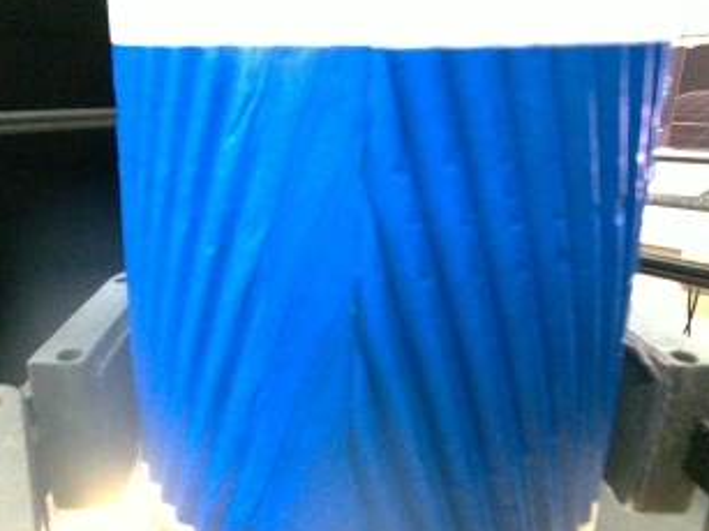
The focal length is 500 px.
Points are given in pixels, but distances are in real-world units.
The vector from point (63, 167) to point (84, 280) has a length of 28.2 centimeters.
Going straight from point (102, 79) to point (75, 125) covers 12.9 centimeters.
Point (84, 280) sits 118.8 centimeters from the camera.
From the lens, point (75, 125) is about 108.3 centimeters away.
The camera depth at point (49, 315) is 114.3 centimeters.
